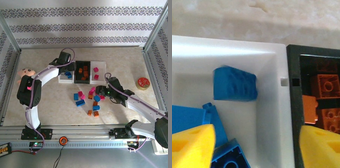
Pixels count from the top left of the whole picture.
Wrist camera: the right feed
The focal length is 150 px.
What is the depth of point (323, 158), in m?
0.06
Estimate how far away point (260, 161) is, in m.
0.16
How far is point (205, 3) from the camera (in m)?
0.21
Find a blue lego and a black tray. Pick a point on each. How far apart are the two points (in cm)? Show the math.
Blue lego: pixel (235, 84), depth ~ 15.0 cm
Black tray: pixel (293, 100), depth ~ 12.1 cm
Offset across the image ~ 5.3 cm
Depth offset = 15.0 - 12.1 = 2.9 cm
Straight-line distance = sqrt(offset across the image**2 + depth offset**2) = sqrt(5.3**2 + 2.9**2) = 6.0 cm
